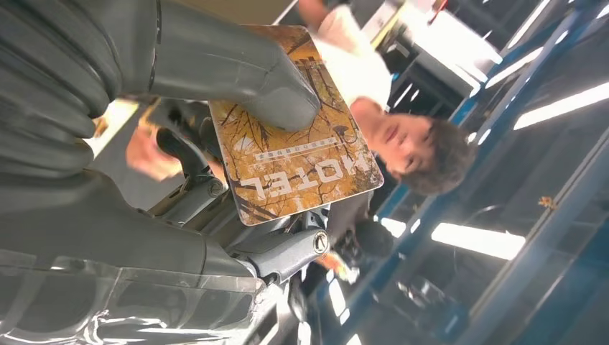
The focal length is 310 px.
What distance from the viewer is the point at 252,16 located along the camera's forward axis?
359mm

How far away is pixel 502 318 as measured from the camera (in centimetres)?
198.8

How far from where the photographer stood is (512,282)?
1.98 metres

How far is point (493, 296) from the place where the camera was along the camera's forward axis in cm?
199.9

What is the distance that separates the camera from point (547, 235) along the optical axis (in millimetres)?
1957

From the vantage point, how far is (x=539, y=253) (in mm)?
1959

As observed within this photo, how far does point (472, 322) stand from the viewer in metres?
2.02
